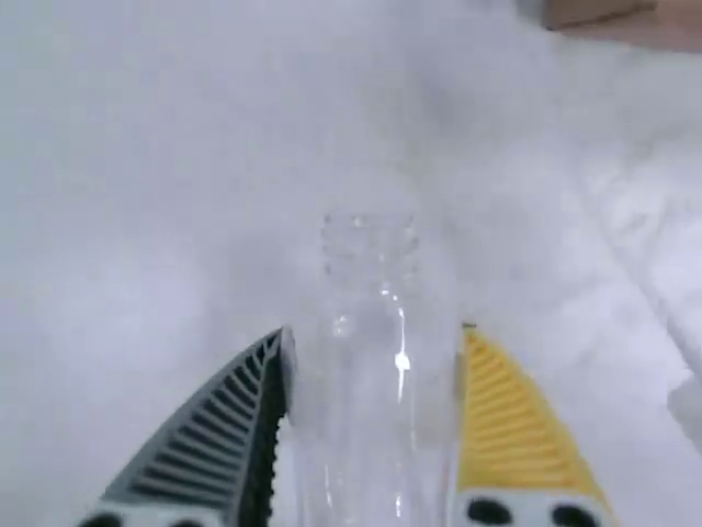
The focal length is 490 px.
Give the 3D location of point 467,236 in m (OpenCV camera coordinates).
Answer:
(0.037, -0.009, 0.159)

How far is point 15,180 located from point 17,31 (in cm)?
4.5

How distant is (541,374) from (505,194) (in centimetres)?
6.6

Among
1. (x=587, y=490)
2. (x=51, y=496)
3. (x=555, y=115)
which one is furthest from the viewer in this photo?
(x=51, y=496)

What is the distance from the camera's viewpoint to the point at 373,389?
139mm

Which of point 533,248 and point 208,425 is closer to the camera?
point 208,425

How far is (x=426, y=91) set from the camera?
0.146 meters

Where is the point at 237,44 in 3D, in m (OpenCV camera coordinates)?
(-0.034, -0.064, 0.145)

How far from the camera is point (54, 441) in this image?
19.2 cm

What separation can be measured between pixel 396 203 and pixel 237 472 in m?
0.096

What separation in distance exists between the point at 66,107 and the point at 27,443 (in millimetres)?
130

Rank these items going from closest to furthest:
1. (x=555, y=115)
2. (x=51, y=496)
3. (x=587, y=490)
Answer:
(x=587, y=490) < (x=555, y=115) < (x=51, y=496)

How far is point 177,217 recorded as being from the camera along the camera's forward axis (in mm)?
161

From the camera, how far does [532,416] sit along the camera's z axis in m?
0.094

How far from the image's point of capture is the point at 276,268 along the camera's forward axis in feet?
0.543

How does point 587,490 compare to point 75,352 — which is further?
point 75,352

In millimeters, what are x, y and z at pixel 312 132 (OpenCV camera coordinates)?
(-13, -40, 151)

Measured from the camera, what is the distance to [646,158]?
149 mm

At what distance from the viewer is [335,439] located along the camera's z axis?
14.2 centimetres

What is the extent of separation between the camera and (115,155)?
0.156 meters

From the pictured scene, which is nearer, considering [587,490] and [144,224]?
[587,490]

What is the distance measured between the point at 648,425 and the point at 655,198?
0.084 m
